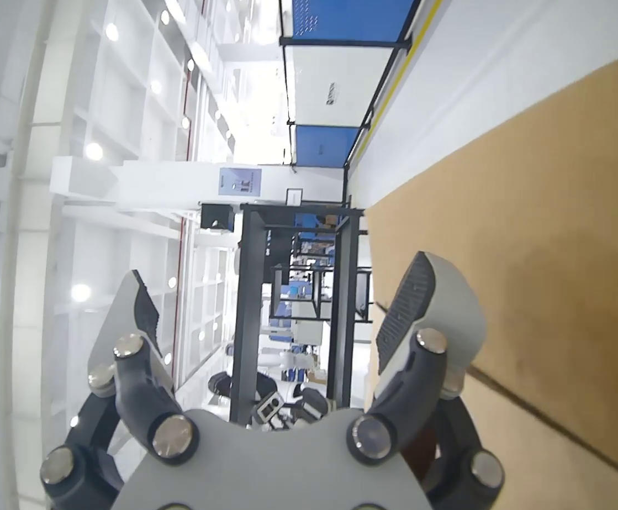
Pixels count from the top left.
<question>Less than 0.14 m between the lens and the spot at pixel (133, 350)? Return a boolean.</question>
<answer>True</answer>
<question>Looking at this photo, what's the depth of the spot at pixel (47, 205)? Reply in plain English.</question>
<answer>It's 2.70 m away.</answer>
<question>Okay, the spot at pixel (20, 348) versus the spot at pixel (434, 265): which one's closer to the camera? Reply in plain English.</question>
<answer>The spot at pixel (434, 265), by the look of it.</answer>
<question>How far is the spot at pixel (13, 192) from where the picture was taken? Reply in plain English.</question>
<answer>It's 2.57 m away.</answer>
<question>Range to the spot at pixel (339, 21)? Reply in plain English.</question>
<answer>Maybe 2.12 m.</answer>
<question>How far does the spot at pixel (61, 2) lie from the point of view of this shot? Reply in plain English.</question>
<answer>2.31 m.</answer>
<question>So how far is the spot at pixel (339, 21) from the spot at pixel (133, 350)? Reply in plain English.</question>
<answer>They're about 2.89 m apart.</answer>
